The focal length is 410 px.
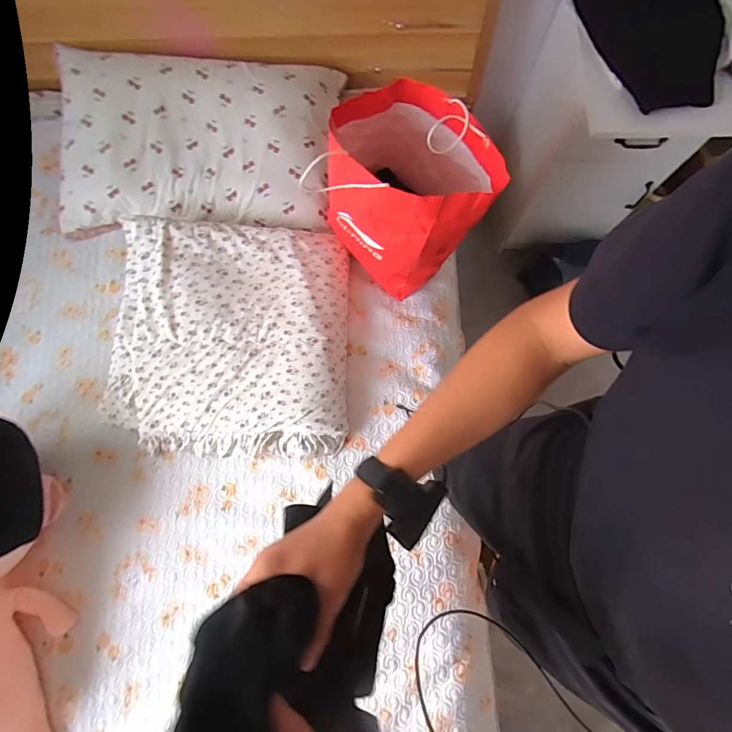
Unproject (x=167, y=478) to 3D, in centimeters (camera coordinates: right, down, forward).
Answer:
(-45.3, 25.7, 94.2)

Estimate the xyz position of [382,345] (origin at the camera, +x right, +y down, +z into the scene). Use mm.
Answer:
(40, -50, 1008)

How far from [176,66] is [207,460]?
3.151ft

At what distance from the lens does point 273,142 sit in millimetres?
988

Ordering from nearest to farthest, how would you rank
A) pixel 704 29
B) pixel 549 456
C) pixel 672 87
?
pixel 549 456
pixel 704 29
pixel 672 87

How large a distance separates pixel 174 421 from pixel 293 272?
42.6cm

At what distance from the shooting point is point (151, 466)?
3.121 ft

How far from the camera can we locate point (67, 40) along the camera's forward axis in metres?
1.03

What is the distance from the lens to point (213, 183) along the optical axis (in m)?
1.01

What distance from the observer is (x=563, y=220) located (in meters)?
1.33

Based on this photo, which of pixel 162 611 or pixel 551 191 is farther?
pixel 551 191

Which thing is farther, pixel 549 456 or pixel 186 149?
pixel 186 149

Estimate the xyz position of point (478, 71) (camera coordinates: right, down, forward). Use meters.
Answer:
(0.306, -0.804, 1.130)

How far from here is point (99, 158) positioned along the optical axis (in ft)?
3.33

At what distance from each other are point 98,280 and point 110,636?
2.694 feet

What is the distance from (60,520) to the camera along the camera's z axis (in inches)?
36.21

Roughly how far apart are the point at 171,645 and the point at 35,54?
4.876 ft

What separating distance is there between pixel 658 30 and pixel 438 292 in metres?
0.79

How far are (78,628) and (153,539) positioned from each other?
21.6cm

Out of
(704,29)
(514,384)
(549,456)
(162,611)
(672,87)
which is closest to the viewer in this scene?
(514,384)

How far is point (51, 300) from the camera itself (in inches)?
41.15

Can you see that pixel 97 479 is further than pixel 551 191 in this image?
No

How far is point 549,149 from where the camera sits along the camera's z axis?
1.32 m
